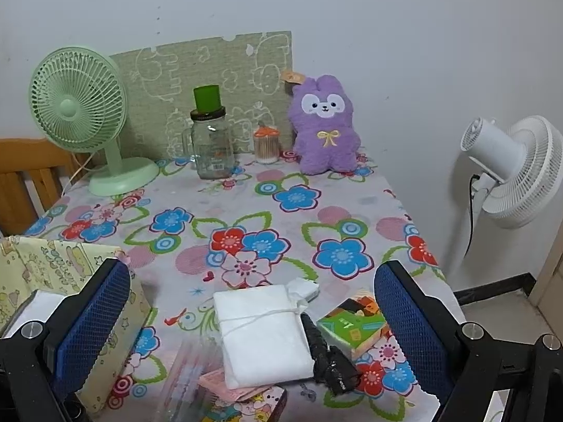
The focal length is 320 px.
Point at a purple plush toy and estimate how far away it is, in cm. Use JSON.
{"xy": [327, 143], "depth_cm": 61.4}
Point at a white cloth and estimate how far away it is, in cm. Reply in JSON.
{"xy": [260, 328], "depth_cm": 23.3}
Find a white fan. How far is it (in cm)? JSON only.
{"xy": [522, 162], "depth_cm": 53.1}
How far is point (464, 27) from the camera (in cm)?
61.1
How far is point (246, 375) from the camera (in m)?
0.20
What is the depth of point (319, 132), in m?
0.62
